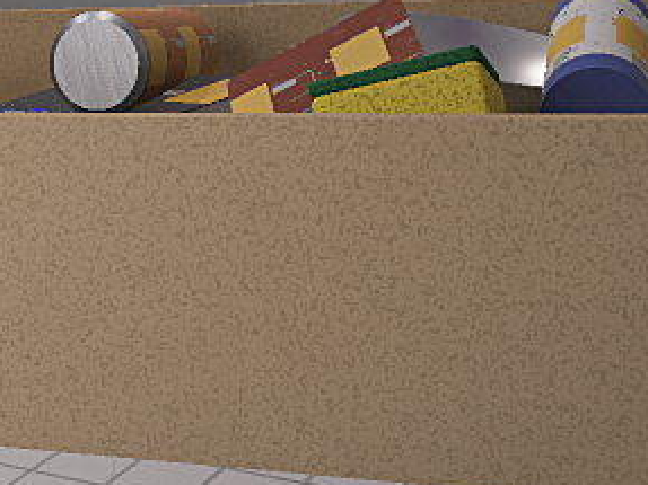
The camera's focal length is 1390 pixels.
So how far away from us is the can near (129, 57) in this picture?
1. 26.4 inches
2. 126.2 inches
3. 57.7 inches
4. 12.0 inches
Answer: 1
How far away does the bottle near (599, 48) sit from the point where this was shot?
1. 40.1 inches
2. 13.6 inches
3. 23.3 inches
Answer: 3
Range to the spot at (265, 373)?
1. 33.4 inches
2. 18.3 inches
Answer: 2
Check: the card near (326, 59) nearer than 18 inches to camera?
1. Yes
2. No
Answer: 2
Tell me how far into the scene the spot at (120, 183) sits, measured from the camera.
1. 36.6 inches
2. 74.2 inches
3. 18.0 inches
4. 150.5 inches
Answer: 3
